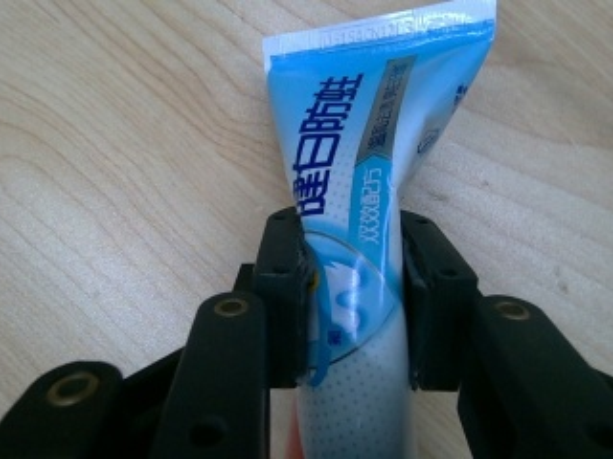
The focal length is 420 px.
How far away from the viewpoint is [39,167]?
12.4 cm

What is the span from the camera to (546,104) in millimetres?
122

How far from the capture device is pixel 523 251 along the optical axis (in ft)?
0.382

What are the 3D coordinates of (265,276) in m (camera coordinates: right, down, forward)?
(-0.007, 0.009, 0.076)

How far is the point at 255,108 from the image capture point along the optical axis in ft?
0.410

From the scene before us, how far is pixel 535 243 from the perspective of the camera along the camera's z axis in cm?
11.7

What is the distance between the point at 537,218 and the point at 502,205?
10 mm

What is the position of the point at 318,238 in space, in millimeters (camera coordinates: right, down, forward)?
(3, 2, 83)

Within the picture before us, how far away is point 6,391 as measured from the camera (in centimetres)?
11.6

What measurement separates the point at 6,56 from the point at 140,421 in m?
0.126

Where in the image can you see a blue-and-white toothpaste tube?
(368,161)

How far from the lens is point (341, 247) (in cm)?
8.2

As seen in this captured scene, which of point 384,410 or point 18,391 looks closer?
point 384,410

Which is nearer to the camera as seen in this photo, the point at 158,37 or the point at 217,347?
the point at 217,347

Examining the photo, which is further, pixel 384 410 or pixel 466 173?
pixel 466 173

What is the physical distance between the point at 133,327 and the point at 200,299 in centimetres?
2.0

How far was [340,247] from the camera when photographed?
0.082 meters

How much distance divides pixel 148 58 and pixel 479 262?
4.58 inches
